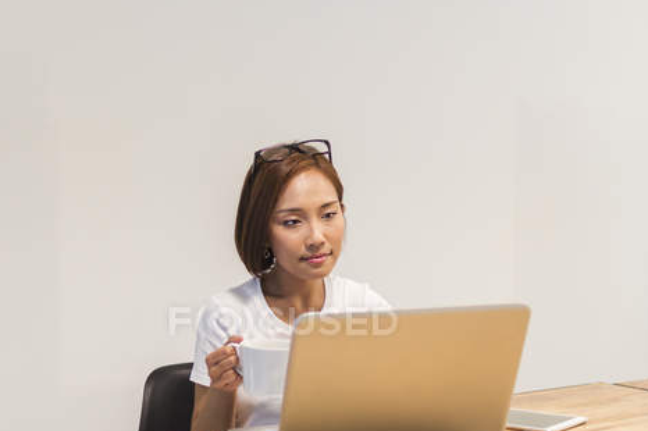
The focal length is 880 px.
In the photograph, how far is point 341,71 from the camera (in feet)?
10.7

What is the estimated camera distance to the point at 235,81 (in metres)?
3.01

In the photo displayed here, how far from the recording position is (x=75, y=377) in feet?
8.96

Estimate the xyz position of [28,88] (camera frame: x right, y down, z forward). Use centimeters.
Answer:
(-90, -39, 264)

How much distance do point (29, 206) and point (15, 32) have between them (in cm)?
52

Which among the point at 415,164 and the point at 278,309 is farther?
the point at 415,164

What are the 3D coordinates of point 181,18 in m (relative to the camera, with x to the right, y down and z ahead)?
(-0.47, -0.65, 2.91)

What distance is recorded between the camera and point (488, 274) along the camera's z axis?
3659 millimetres

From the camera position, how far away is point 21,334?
8.65 feet

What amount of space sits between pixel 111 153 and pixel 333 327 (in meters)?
1.72

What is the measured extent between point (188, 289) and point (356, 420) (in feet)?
5.50

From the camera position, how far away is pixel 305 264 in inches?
75.9

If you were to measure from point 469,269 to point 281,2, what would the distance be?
132 cm

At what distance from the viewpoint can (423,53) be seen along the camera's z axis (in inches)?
136

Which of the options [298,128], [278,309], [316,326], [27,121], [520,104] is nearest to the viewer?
[316,326]

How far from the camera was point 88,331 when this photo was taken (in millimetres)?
2748

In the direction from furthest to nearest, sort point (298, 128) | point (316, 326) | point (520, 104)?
point (520, 104), point (298, 128), point (316, 326)

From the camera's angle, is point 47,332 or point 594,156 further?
point 594,156

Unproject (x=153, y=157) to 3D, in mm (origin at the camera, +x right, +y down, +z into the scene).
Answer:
(-558, -189, 2857)

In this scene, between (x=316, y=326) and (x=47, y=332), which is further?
(x=47, y=332)

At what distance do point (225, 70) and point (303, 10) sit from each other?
0.40m

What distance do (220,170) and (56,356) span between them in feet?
2.70

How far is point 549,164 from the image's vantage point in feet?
12.6
